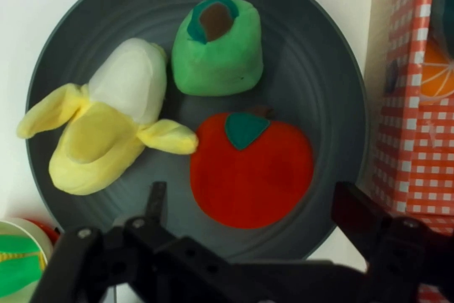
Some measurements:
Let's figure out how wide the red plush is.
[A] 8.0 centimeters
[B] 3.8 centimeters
A
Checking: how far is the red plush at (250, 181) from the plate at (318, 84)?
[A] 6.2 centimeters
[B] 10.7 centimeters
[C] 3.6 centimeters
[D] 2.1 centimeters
B
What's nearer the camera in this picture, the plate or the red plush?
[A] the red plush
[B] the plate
A
